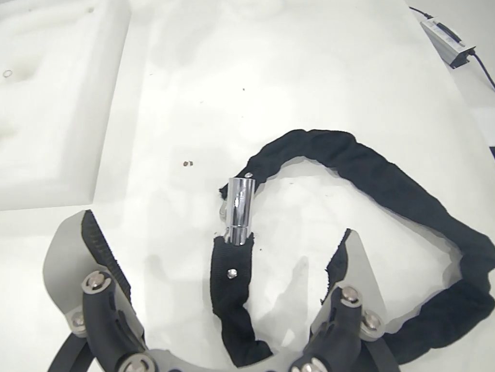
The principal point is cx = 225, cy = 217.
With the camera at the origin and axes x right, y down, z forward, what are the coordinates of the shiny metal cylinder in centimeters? [1.2, -2.1, 16.3]
